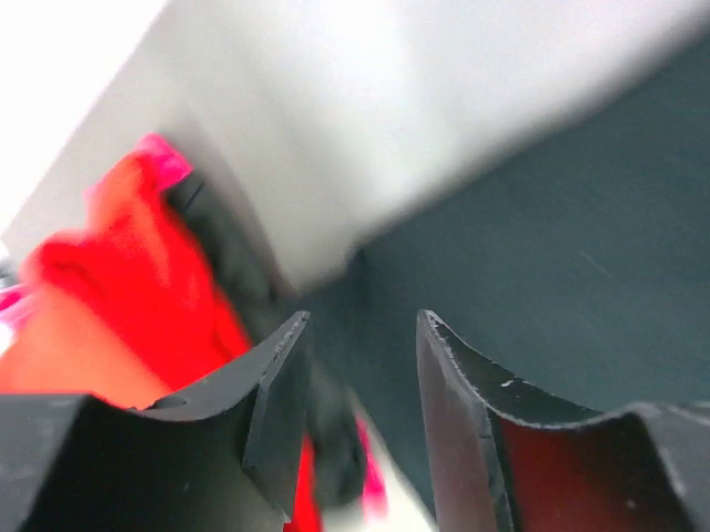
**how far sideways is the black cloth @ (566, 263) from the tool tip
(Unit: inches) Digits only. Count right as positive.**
+3.6

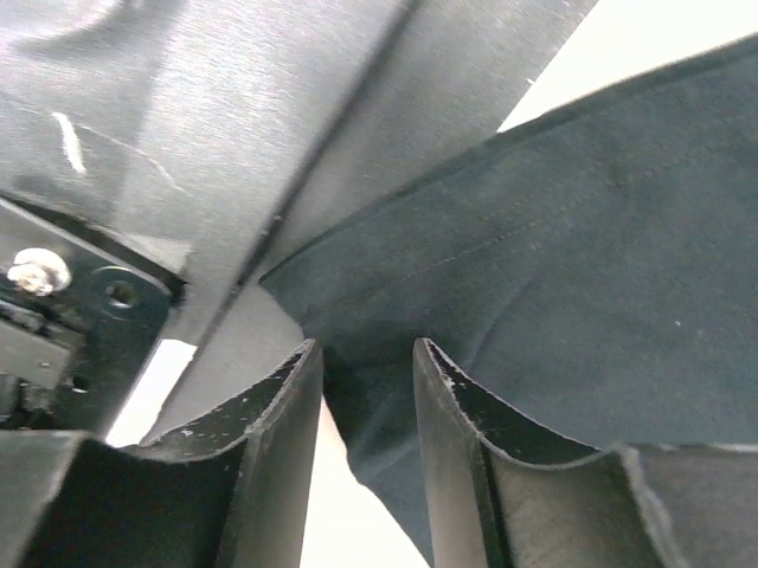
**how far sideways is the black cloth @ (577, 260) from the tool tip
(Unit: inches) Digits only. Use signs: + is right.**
+2.5

